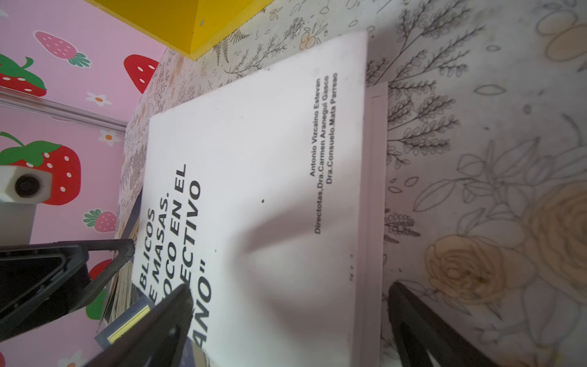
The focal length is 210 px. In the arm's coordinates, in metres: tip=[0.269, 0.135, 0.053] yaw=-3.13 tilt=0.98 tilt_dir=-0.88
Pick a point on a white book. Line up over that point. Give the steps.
White book: pixel (261, 224)
Spot straight below the gripper: (338, 280)
Error right in the picture: about -0.018 m
Error up in the picture: about 0.031 m
Picture right, in the arm's axes = (cos(yaw), sin(yaw)) = (cos(-3.13), sin(-3.13)) = (-1.000, -0.012)
Picture up, in the arm's axes = (-sin(yaw), cos(yaw)) = (0.012, -1.000)
Move = error right * picture right + error up * picture up = -0.018 * (-1.000, -0.012) + 0.031 * (0.012, -1.000) = (0.018, -0.031) m
New position = tip + move = (0.269, 0.135) + (0.018, -0.031) = (0.287, 0.104) m
Length of the move = sqrt(0.018^2 + (-0.031)^2) = 0.036 m
Lined up already (within 0.02 m)? 0.036 >= 0.02, so no
